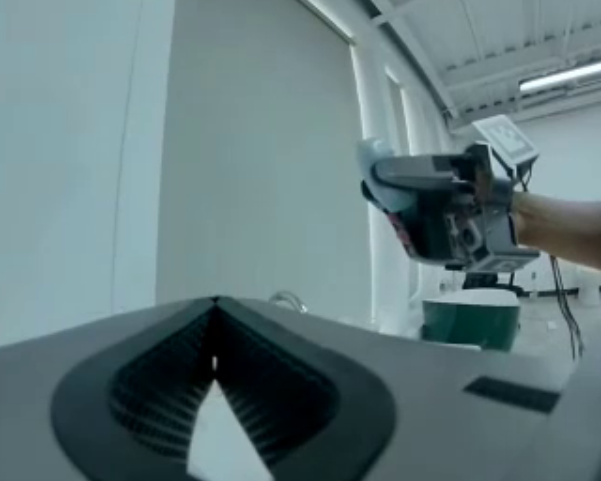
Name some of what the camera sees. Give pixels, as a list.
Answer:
- ceiling lamp [564, 77]

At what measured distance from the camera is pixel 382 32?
2.048 meters

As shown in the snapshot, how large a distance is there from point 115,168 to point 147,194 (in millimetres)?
90

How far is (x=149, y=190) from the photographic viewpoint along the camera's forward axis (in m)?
0.537

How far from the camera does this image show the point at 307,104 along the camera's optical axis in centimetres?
132.4

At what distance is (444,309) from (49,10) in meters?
2.566

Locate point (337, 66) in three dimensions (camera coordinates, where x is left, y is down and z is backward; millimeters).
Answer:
(-290, -1085, -1632)

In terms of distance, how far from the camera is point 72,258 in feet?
1.372

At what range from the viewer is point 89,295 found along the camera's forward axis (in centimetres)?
45.0

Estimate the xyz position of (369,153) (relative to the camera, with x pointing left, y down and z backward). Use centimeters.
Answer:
(-6.9, -8.2, -27.4)

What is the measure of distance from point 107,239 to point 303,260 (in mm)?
913

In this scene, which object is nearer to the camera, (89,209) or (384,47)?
(89,209)

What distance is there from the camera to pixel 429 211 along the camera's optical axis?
0.287m

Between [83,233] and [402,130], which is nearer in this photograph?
[83,233]

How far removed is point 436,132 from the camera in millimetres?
3504

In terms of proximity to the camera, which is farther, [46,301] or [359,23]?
[359,23]

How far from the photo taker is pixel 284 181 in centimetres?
117.5

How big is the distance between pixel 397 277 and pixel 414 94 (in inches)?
83.62
